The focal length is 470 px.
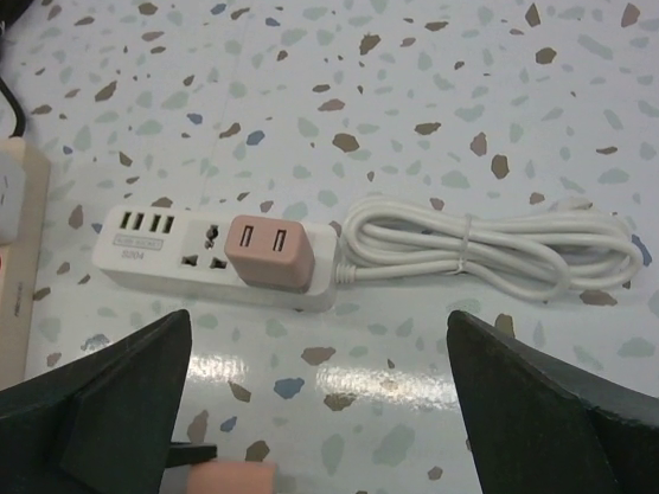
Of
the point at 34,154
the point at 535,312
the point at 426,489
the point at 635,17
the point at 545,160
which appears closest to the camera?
the point at 426,489

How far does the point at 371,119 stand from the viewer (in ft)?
1.189

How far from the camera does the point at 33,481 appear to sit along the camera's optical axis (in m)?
0.067

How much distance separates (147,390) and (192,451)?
12.9 cm

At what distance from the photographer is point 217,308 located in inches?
12.09

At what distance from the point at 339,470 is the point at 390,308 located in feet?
0.331

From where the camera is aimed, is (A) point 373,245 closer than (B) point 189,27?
Yes

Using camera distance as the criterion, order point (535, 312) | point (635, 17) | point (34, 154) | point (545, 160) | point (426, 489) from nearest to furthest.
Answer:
point (426, 489) → point (535, 312) → point (545, 160) → point (34, 154) → point (635, 17)

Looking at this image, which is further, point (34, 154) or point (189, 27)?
point (189, 27)

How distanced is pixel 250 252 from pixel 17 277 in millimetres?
188

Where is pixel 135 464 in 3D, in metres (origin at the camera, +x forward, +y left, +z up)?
(0.103, 0.044, -0.050)

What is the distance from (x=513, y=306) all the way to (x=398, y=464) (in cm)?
11.9

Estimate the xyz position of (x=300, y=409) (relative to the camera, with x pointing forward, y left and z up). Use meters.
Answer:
(0.274, 0.017, -0.097)

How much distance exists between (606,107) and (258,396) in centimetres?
32.0

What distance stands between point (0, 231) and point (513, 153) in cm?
35.3

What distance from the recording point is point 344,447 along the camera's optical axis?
0.263 metres

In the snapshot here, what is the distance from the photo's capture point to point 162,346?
0.399ft

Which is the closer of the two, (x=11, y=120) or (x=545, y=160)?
(x=545, y=160)

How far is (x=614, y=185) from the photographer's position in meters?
0.318

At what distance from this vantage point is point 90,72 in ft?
1.361

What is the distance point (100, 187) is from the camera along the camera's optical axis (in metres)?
0.360

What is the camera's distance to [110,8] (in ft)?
1.474

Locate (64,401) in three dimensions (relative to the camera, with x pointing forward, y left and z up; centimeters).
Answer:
(7.6, 4.5, -2.6)
